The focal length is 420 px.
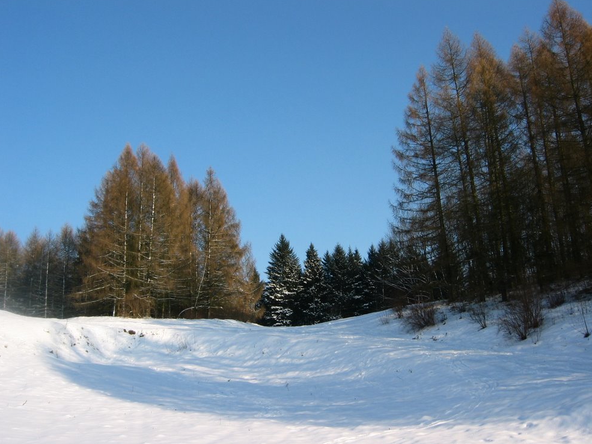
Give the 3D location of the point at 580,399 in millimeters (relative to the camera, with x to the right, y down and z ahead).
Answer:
(4811, 3006, 7045)

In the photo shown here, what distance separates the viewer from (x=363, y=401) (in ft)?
34.3

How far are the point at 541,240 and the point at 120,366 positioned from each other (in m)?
20.0

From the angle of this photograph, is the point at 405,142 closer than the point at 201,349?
No

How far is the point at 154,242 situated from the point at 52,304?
79.6 feet

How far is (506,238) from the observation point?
19899 mm

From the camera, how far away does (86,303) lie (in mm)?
26536

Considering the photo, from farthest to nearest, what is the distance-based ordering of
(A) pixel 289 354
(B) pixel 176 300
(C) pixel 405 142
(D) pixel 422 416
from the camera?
(B) pixel 176 300
(C) pixel 405 142
(A) pixel 289 354
(D) pixel 422 416

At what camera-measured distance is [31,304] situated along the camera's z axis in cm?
4714

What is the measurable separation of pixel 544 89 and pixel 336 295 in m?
36.2

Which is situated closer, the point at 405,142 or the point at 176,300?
the point at 405,142

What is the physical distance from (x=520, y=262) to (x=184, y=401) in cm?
1609

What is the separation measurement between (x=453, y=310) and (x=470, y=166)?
7284 mm

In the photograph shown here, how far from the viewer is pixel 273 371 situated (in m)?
15.1

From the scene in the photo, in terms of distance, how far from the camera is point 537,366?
1024 centimetres

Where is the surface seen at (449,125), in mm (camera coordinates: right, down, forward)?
(8190, -5168, 22312)

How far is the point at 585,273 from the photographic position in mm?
17490

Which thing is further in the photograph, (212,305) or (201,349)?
(212,305)

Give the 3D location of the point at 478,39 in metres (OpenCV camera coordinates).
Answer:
(10.19, -10.16, 23.30)

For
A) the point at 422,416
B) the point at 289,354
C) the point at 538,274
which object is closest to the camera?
the point at 422,416

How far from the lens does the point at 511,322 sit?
13.8m

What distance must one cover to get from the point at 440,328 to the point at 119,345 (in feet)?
44.8

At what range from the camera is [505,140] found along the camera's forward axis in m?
20.7
